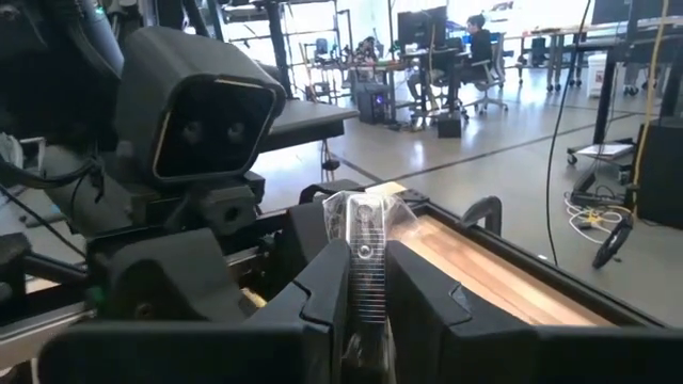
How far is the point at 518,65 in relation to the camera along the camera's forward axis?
4.88 metres

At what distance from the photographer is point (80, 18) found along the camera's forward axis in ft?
0.46

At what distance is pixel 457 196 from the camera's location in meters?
2.64

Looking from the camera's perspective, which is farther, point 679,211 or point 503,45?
point 503,45

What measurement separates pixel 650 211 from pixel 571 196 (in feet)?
1.52

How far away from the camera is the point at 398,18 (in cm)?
423.4

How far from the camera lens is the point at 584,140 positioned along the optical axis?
11.195 feet

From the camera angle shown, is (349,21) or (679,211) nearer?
(679,211)

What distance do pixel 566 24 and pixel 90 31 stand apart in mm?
5356

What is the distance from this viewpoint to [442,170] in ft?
10.43

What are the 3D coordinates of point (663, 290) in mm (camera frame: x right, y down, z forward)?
(1409, 416, 1493)

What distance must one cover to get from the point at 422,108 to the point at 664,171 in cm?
308.3

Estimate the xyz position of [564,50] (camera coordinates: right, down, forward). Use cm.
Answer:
(304.0, -194.6, 463.5)

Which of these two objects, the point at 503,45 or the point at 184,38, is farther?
the point at 503,45

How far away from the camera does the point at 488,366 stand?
0.05 m

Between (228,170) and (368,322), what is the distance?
0.09m

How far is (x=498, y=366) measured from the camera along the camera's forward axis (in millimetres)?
44

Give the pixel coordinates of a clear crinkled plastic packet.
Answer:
[366, 250]
